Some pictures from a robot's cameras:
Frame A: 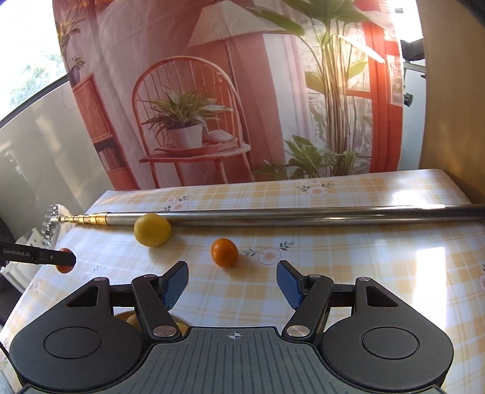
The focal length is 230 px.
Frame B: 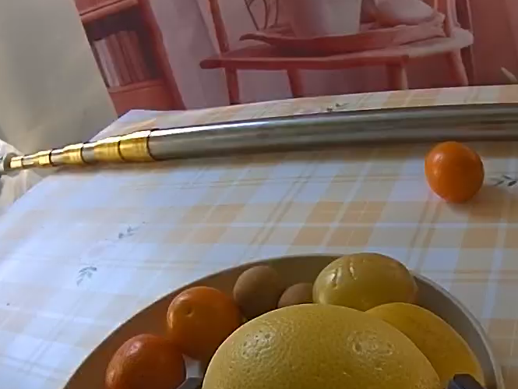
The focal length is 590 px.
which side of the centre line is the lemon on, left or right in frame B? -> right
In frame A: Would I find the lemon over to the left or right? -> left
